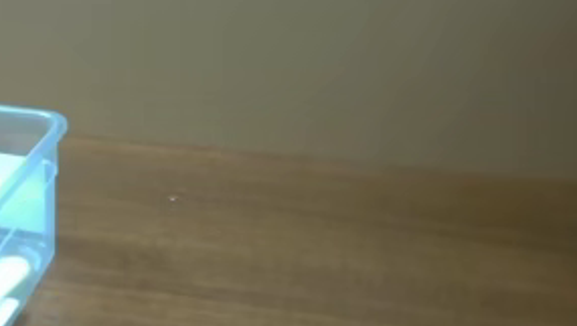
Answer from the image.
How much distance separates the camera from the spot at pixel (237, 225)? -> 50.8 centimeters.
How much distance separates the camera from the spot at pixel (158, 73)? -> 60.1 centimeters.
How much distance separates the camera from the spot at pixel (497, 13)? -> 58.7 centimeters.
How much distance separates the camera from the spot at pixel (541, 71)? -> 61.1 centimeters.
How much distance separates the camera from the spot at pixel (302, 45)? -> 59.4 centimeters.
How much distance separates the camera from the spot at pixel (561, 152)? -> 64.6 centimeters.
